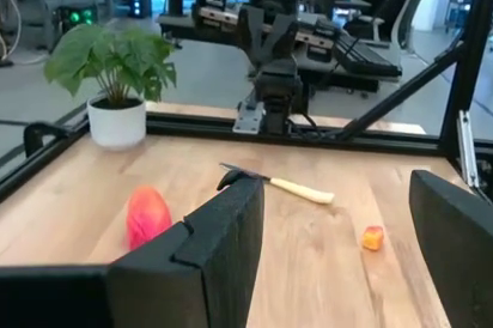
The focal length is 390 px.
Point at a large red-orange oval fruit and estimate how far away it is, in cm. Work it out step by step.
Location: (148, 218)
Edges: (127, 218), (170, 218)
Span in the image = 170 − 127 = 43 px
Real span ≈ 4.9 cm
Distance = focal length × real span ÷ span in the image = 390 × 4.9 ÷ 43 = 44.4 cm
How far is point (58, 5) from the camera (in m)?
4.343
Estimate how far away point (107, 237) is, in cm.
48.2
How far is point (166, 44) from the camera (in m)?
0.653
